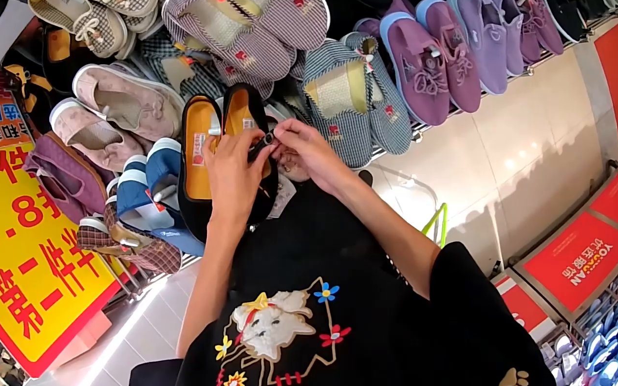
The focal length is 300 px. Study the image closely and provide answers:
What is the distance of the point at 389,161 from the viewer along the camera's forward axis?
1528mm

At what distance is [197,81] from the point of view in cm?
55.2

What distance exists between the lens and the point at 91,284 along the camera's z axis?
1.783ft

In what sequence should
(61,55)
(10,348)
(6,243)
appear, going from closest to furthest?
(10,348)
(6,243)
(61,55)

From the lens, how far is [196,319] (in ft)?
1.234

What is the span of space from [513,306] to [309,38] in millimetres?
1651

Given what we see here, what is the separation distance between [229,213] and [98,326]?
1.508 feet

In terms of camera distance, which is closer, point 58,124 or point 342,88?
point 58,124

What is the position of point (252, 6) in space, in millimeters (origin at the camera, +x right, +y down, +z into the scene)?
(-74, -285, 386)

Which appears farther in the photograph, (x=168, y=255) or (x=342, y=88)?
(x=168, y=255)

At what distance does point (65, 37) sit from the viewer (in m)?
0.431

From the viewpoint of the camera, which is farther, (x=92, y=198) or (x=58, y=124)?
(x=92, y=198)

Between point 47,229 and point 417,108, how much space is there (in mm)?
840

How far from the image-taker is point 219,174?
0.388m

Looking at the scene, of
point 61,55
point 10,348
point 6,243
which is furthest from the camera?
point 61,55

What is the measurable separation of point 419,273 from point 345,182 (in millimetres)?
173

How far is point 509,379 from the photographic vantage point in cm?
15.6

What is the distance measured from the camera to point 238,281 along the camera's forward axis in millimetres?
430

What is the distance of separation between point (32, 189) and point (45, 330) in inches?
13.91

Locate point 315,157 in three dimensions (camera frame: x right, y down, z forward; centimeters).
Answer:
(1.0, -5.2, 43.3)

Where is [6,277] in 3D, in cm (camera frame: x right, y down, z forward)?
(-55.3, 14.3, 32.2)

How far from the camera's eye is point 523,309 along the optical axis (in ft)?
3.998

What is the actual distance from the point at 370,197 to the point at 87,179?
551mm
